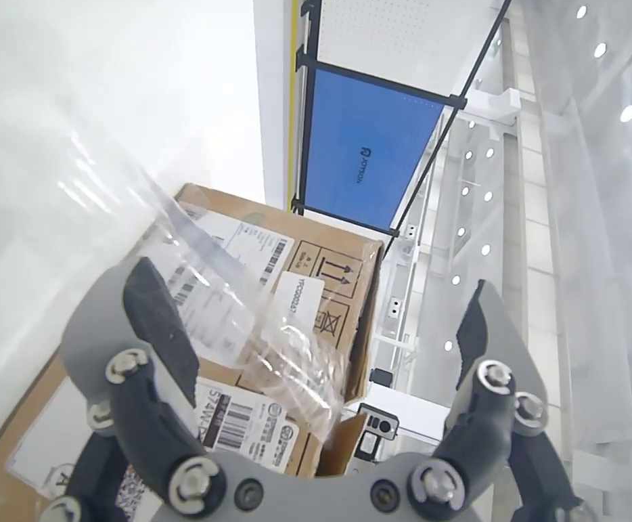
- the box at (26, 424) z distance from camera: 162 millimeters
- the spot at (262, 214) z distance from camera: 249 millimeters
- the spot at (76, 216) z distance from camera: 172 millimeters
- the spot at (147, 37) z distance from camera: 179 millimeters
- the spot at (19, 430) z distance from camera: 160 millimeters
